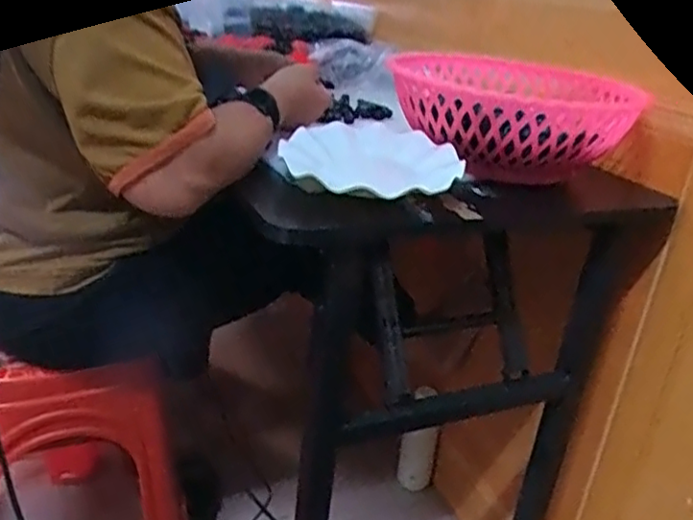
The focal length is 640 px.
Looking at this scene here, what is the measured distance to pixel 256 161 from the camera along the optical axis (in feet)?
2.327

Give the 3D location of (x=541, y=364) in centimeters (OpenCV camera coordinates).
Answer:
(25.4, 13.5, 82.7)

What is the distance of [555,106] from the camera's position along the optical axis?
2.056 ft

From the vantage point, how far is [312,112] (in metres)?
0.815

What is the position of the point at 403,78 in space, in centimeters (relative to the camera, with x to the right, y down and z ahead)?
(6.4, -20.5, 71.6)

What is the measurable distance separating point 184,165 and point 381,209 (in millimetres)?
199

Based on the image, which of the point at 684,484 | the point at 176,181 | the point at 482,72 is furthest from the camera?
the point at 482,72

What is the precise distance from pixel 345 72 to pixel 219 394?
0.637m

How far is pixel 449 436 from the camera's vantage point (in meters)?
1.247

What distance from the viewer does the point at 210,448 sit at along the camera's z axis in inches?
48.98

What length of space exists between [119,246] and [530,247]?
48.8 cm

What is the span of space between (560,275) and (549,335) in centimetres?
8.0

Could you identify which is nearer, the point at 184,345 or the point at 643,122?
the point at 643,122

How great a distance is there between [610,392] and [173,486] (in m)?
0.785

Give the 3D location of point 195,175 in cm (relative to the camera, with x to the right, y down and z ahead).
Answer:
(-14.2, -8.0, 59.8)

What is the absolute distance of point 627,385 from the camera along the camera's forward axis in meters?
0.832

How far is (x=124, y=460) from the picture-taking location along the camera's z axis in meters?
1.179

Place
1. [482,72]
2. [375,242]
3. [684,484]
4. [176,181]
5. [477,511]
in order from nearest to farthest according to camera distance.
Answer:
[176,181] < [375,242] < [684,484] < [482,72] < [477,511]

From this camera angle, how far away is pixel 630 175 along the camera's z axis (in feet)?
2.640

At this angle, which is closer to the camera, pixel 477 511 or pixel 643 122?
pixel 643 122

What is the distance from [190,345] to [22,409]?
12.36 inches

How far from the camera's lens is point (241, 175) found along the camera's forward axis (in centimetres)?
69.0

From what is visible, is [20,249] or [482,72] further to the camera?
[482,72]
